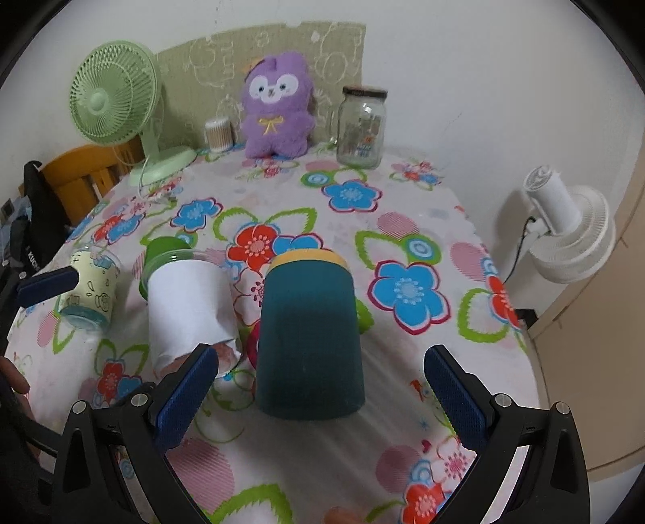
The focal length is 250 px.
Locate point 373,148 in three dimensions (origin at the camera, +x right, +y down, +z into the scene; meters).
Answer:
(0.086, -0.209, 0.363)

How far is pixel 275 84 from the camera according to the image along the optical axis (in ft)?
1.111

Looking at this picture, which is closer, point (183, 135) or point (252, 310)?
point (252, 310)

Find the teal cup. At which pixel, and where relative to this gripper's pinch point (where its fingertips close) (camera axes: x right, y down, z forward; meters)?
(308, 335), offset (-0.008, -0.004, 0.005)

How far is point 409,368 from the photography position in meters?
0.173

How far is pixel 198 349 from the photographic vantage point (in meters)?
0.099

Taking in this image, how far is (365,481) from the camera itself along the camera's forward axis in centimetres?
11.8

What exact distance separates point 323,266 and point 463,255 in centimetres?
19.0

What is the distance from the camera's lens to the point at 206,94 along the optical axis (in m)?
0.397

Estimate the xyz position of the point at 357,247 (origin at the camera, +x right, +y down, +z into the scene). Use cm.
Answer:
(3.9, -3.1, 25.9)

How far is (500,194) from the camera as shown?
0.526m

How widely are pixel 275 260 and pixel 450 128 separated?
1.700 ft

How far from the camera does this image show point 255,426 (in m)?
0.143

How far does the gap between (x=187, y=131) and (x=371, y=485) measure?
0.693 meters

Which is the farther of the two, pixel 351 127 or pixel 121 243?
pixel 351 127

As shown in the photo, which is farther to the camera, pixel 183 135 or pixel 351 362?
pixel 183 135

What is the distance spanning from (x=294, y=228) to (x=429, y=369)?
8.58 inches

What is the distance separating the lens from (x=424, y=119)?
424mm

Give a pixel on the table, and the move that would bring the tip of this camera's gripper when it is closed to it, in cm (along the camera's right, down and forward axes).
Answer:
(403, 177), offset (13.9, -20.2, 25.0)
